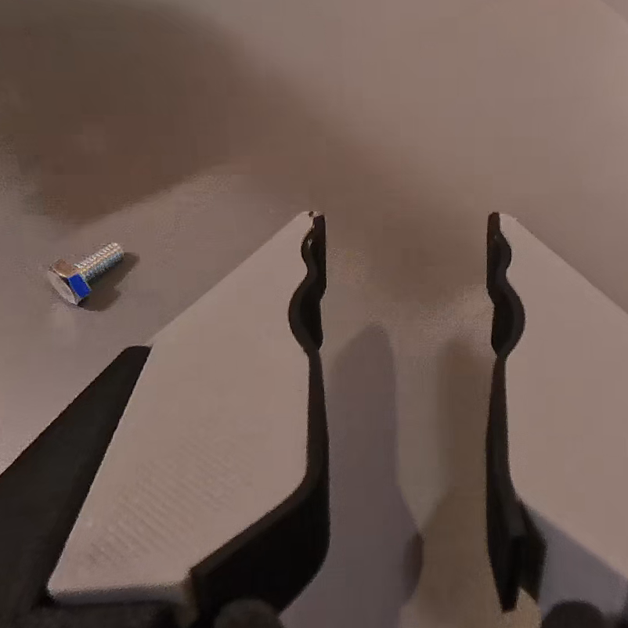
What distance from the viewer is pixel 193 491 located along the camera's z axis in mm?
76

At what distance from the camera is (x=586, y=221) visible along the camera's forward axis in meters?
0.219

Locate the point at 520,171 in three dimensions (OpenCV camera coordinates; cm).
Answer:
(8.0, -5.5, 23.1)

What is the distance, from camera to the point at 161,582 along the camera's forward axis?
0.067 meters

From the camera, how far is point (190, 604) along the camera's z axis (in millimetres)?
67

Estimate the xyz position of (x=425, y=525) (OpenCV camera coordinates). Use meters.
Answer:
(0.032, 0.059, 0.176)

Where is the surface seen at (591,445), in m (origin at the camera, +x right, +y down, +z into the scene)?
(0.035, 0.016, 0.075)

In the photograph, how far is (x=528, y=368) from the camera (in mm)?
86

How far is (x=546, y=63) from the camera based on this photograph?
25.6 centimetres

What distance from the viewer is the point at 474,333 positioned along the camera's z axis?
0.202 metres

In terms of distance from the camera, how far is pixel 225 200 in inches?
9.10

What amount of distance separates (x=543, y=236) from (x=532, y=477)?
0.164m

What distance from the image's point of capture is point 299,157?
0.239 metres
